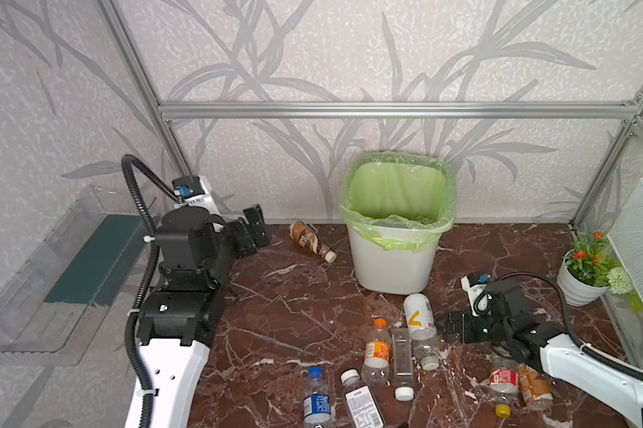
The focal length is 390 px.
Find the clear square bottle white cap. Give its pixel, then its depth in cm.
(403, 369), 86.9 cm
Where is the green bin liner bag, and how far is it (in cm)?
(403, 201), 106.3 cm
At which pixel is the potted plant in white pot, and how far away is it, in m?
(590, 268), 0.941 m
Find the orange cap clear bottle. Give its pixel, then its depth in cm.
(376, 371), 86.1 cm
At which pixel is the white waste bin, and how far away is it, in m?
(379, 267), 0.975 m
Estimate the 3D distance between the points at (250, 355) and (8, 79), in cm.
68.0
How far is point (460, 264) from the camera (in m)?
1.145
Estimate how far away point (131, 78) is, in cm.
88.2
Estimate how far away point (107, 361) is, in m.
0.824
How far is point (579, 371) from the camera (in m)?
0.558
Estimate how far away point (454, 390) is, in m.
0.895
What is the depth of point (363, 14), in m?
0.826
